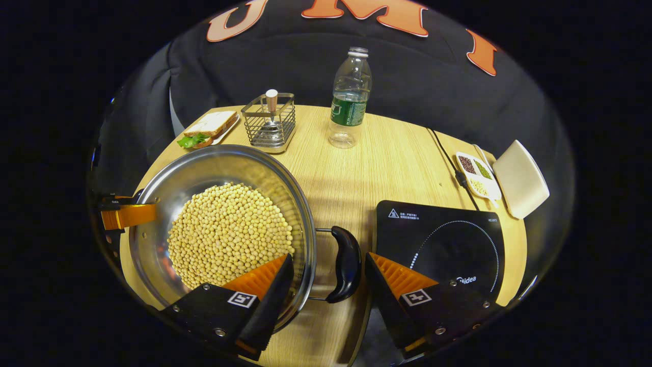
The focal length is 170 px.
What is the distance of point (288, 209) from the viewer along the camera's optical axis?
0.202 m

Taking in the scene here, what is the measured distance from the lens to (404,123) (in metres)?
0.434

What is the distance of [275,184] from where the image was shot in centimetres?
19.8

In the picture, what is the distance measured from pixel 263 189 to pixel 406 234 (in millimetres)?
203

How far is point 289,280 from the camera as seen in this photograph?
0.114 meters

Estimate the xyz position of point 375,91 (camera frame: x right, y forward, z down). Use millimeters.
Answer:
(149, 408, -337)

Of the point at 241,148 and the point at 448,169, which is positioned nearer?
the point at 241,148

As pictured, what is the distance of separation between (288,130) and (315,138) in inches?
2.45

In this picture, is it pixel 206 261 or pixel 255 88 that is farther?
pixel 255 88

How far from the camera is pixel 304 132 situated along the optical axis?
1.161 feet

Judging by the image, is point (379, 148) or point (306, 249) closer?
point (306, 249)

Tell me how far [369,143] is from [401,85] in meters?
0.274

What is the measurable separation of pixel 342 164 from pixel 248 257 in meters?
0.233

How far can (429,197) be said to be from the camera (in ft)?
0.876

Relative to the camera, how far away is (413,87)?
358 millimetres

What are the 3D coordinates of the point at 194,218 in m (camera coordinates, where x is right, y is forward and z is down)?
(-0.195, 0.177, 0.052)

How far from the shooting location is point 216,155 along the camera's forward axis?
18.5 centimetres
